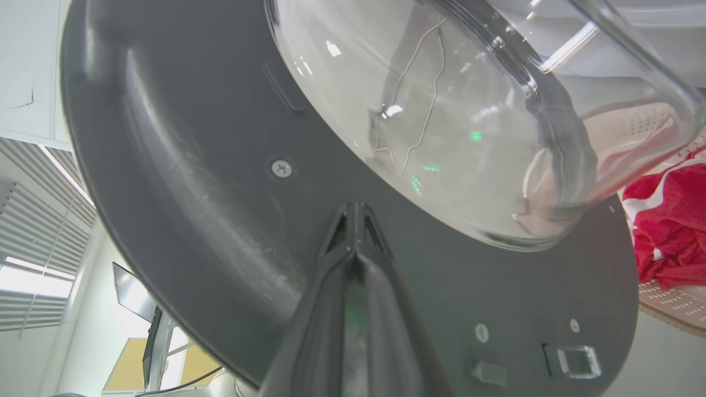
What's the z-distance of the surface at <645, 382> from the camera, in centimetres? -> I'd say 39.6 centimetres.
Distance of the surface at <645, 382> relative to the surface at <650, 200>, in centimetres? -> That's roughly 29.2 centimetres.
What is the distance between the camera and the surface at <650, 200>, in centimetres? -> It's 36.7 centimetres away.
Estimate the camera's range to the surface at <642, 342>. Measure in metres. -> I'd say 0.409 metres.
